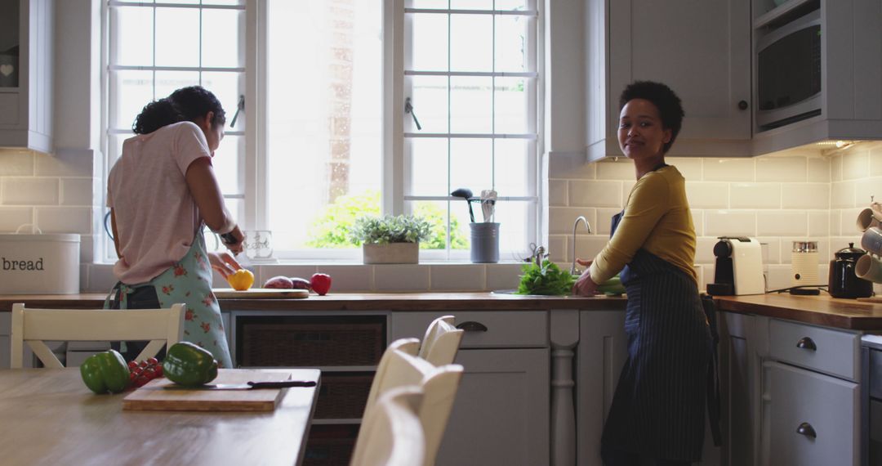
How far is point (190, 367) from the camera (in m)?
1.54
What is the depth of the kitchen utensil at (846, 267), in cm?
299.6
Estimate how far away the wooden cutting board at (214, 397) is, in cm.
143.8
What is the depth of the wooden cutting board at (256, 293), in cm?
302.0
